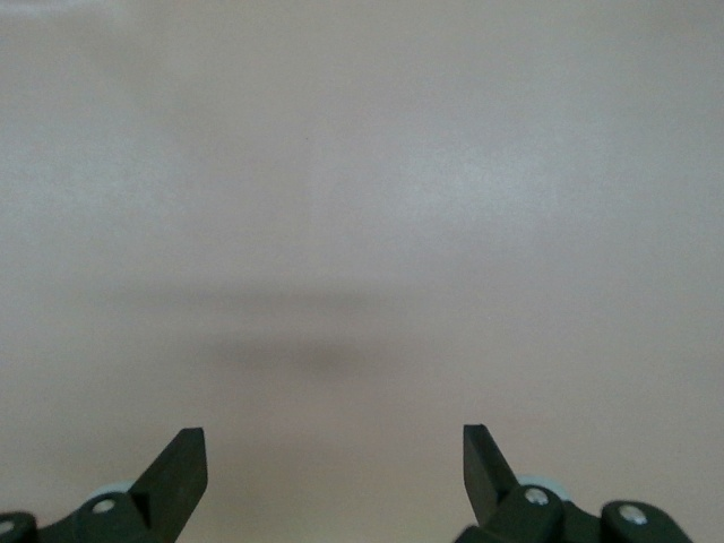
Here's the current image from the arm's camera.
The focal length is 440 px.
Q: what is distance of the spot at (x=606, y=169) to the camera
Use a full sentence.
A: The spot at (x=606, y=169) sits 57.9 centimetres from the camera.
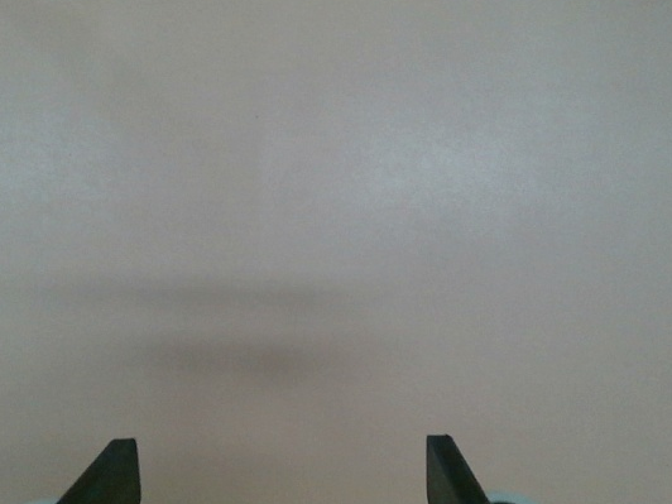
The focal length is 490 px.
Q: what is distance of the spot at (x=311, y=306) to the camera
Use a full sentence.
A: The spot at (x=311, y=306) sits 62.6 centimetres from the camera.
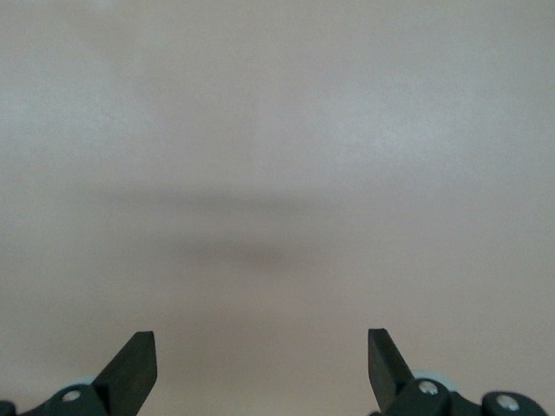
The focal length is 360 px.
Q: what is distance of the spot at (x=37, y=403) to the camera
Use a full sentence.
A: The spot at (x=37, y=403) sits 73.0 centimetres from the camera.
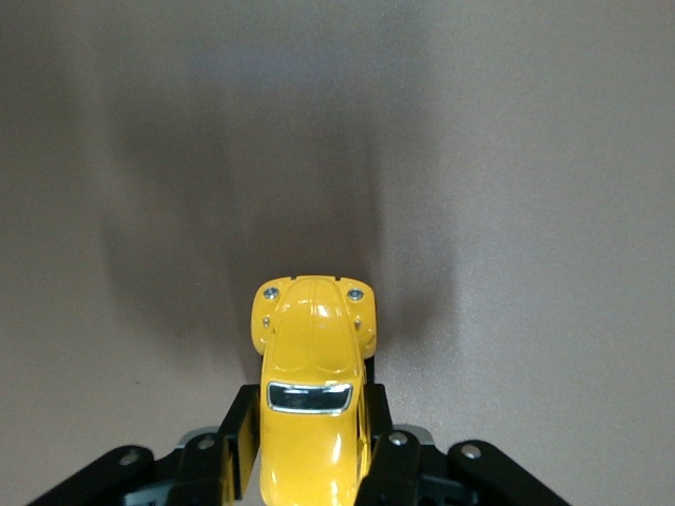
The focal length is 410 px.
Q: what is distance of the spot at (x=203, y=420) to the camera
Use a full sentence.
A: The spot at (x=203, y=420) sits 18.0 centimetres from the camera.
